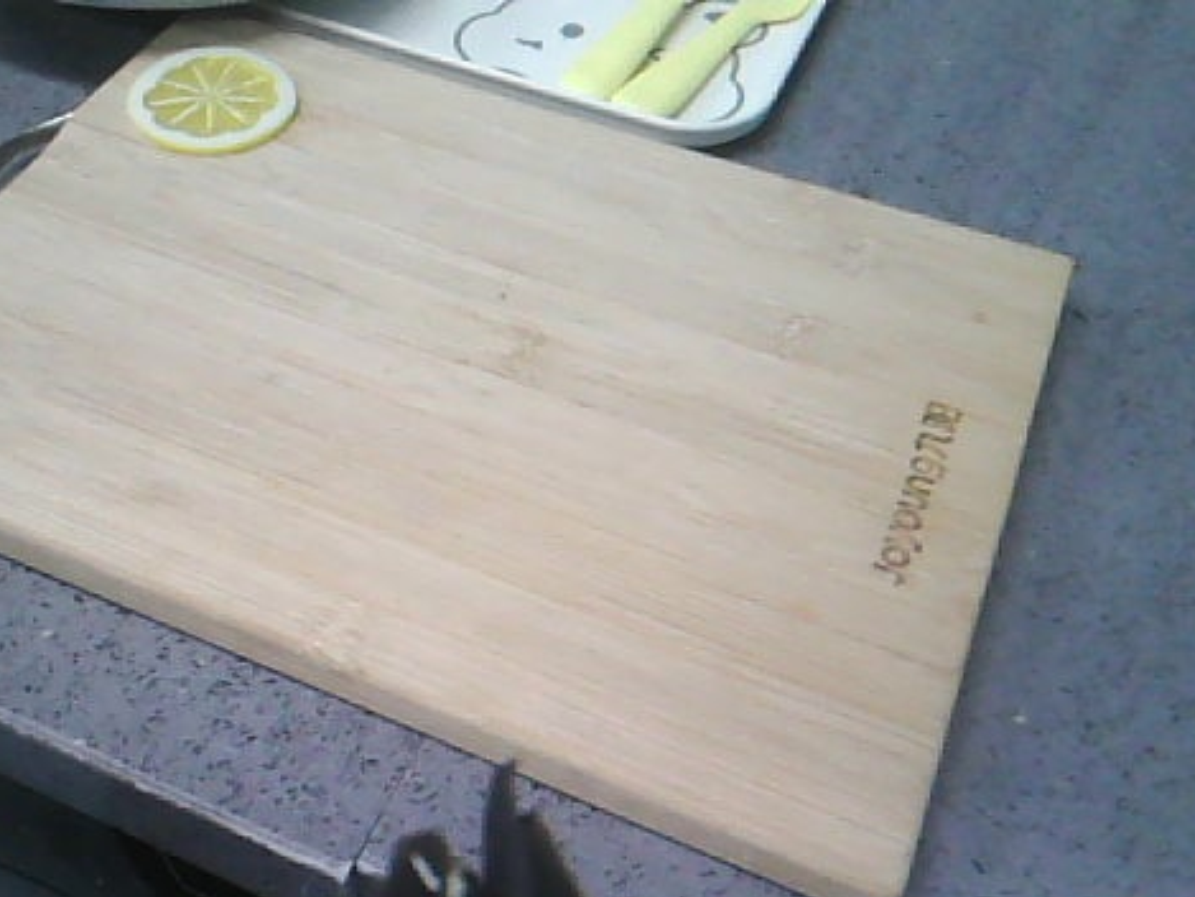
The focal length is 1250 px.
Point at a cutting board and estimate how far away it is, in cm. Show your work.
Location: (582, 444)
Edge pixels: (11, 185), (980, 595)
Size in the image = √((980 - 11)² + (595 - 185)²) = 1052 px
True size ≈ 31.6 cm
Depth = focal length · true size / size in the image = 1250 · 31.6 / 1052 = 37.5 cm
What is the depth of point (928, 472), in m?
0.34
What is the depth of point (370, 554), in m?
0.33
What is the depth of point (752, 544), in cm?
33.0
